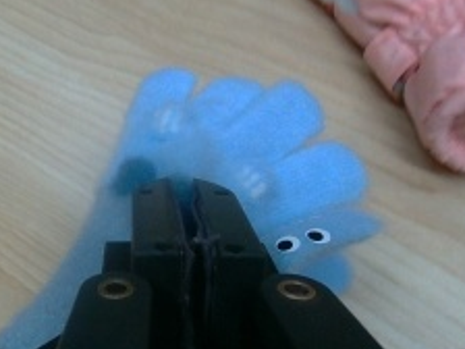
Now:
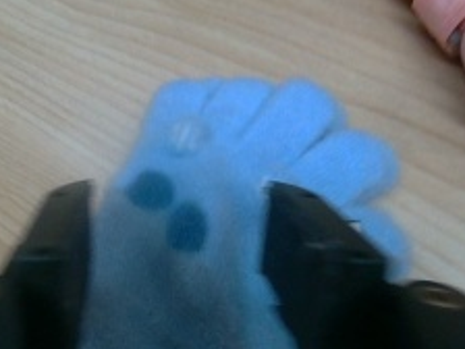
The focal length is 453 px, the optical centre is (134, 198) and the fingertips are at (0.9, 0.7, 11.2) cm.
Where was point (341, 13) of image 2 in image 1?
[303, 59]
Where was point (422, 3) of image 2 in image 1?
[371, 54]
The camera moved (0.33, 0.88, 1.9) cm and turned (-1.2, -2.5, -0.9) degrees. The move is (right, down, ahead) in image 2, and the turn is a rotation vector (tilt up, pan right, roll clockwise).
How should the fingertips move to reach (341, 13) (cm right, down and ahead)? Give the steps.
Match in image 1: (303, 59)
Lens distortion: small
Corrected for the turn = (303, 59) rotated by (1.2, 2.5, 0.9) degrees = (329, 49)
Shift in y = 49 - 13 = 36 px
Pixels from centre = 49 - 198 = -149 px
Depth = (focal length * move down - pixels from centre * move ahead) / shift = (453 * 0.88 - (-149) * 1.9) / 36 = (398.64 - (-283.1)) / 36 = 681.74 / 36 = 18.9 cm
Right of the camera = (x - centre x) * depth / focal length = (341 - 134) * 18.9 / 453 = 8.6 cm
Down from the camera = (y - centre y) * depth / focal length = (13 - 198) * 18.9 / 453 = -7.7 cm
Offset = (right, down, depth) - fingertips = (8.6, -7.7, 18.9) - (0.9, 0.7, 11.2) = (7.7, -8.4, 7.7) cm
Is that point where the fingertips would close? no
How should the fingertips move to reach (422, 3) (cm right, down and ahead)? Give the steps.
Match in image 1: (371, 54)
Lens distortion: small
Corrected for the turn = (371, 54) rotated by (1.2, 2.5, 0.9) degrees = (401, 44)
Shift in y = 44 - 3 = 41 px
Pixels from centre = 44 - 198 = -154 px
Depth = (focal length * move down - pixels from centre * move ahead) / shift = (453 * 0.88 - (-154) * 1.9) / 41 = (398.64 - (-292.6)) / 41 = 691.24 / 41 = 16.9 cm
Right of the camera ~ 10.9 cm
Down from the camera ~ -7.4 cm
Offset = (right, down, depth) - fingertips = (10.9, -7.4, 16.9) - (0.9, 0.7, 11.2) = (10.0, -8.1, 5.7) cm
Is that point where the fingertips would close? no
